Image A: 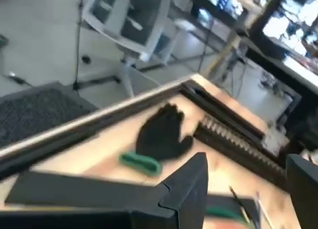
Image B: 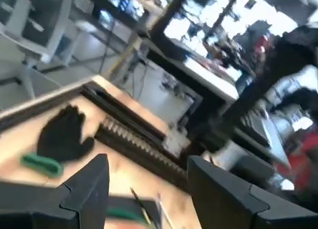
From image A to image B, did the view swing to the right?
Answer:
yes
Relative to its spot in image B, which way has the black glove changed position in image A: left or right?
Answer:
right
